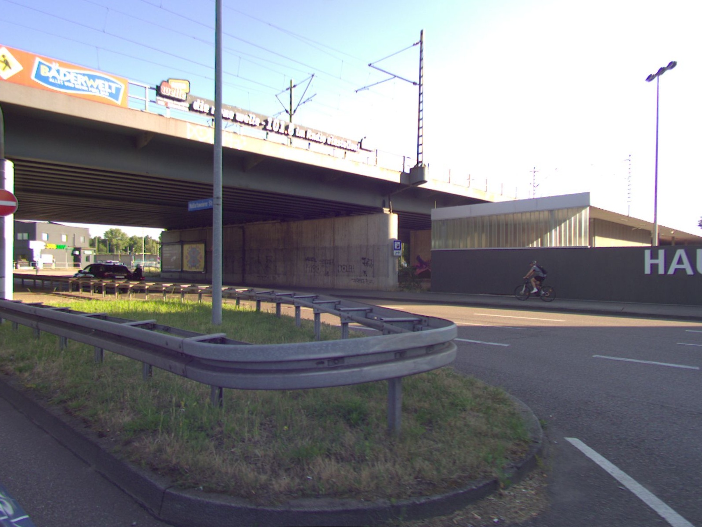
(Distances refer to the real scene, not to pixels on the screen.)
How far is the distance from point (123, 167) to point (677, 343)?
1863cm

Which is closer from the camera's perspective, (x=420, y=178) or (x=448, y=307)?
(x=448, y=307)

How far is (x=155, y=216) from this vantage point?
32038 mm

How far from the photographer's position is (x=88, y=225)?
3881cm

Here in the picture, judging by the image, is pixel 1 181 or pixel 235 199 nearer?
pixel 1 181

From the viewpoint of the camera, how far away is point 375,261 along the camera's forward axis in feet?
90.6

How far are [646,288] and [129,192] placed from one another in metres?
24.7

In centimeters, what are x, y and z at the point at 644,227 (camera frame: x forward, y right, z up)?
(3229, 2096, 248)

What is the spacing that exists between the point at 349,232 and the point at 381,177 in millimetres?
5244

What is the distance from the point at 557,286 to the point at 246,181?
15.9m

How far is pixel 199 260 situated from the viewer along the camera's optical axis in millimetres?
39400

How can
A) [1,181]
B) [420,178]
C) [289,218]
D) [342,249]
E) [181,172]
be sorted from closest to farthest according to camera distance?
1. [1,181]
2. [181,172]
3. [420,178]
4. [342,249]
5. [289,218]

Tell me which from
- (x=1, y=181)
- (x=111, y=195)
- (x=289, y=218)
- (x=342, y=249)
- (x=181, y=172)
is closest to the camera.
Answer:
(x=1, y=181)

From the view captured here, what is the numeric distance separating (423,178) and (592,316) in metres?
13.2

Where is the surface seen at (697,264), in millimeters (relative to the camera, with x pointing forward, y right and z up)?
(18380, 14002, -34)

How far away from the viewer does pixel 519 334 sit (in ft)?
34.9

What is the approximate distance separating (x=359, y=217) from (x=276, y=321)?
19.8 metres

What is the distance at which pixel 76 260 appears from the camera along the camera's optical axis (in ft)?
248

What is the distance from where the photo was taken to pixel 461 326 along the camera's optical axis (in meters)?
12.3

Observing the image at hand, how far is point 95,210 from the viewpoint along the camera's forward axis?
28.2m

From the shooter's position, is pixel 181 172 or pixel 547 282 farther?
pixel 547 282

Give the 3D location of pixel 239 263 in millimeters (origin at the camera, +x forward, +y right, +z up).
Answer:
(35860, -9224, -25)

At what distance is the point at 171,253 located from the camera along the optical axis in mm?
42341
